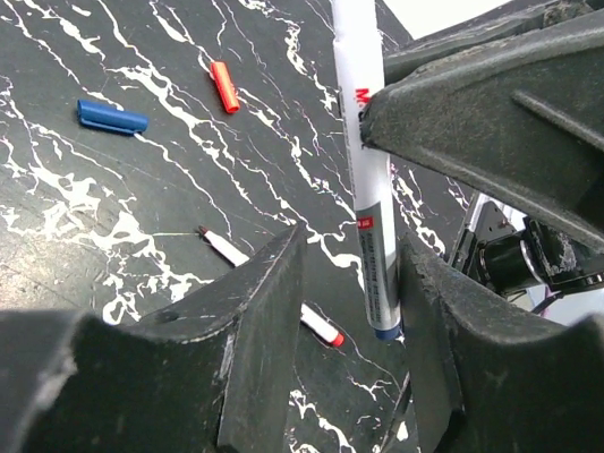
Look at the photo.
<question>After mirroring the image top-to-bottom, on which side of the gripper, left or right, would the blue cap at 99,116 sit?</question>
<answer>Left</answer>
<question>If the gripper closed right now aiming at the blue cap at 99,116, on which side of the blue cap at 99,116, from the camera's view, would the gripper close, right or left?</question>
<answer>Right</answer>
